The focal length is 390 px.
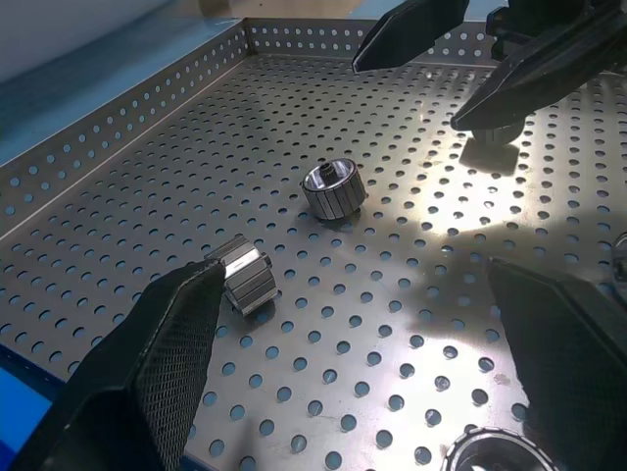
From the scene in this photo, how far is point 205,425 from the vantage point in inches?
6.53

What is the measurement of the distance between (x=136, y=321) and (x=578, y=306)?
0.262 feet

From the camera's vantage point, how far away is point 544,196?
23.6cm

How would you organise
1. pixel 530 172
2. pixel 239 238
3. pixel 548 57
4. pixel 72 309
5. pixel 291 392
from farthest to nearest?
pixel 530 172 → pixel 72 309 → pixel 239 238 → pixel 291 392 → pixel 548 57

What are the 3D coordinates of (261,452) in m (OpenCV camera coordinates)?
(-0.022, 0.088, 0.155)

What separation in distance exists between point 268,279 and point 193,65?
310 millimetres

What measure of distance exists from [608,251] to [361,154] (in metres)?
0.165

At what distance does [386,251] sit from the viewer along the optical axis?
0.220 meters

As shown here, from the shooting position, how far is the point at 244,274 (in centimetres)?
18.1

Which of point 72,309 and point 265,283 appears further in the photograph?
point 72,309

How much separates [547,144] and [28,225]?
1.263ft

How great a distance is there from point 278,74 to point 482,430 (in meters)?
0.388

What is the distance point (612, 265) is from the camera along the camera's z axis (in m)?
0.189

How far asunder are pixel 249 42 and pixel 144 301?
46.6 centimetres

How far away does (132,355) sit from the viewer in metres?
0.061

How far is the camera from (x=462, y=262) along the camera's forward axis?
0.207 metres

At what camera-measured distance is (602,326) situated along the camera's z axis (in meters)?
0.064

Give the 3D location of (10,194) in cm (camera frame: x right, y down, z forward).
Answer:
(-22.4, -3.0, 28.0)

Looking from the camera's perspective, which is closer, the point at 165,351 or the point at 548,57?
the point at 165,351

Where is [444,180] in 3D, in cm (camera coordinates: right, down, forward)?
(8.7, -3.8, 25.9)

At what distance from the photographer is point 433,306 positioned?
0.190 meters

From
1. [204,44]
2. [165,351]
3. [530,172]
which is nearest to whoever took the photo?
[165,351]

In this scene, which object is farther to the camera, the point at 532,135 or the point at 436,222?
the point at 532,135
